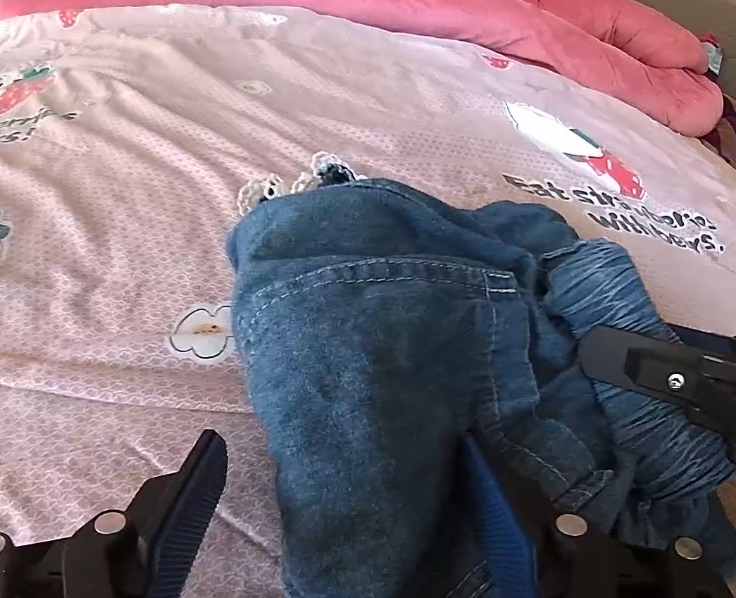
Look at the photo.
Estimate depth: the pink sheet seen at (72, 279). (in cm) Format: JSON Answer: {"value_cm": 16.1}
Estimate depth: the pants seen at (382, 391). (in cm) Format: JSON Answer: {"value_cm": 9.6}
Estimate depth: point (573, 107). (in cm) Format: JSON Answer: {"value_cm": 46.6}
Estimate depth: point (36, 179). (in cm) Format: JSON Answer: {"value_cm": 19.5}
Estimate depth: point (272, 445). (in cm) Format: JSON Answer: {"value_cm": 9.5}
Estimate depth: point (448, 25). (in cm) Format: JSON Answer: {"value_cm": 53.5}
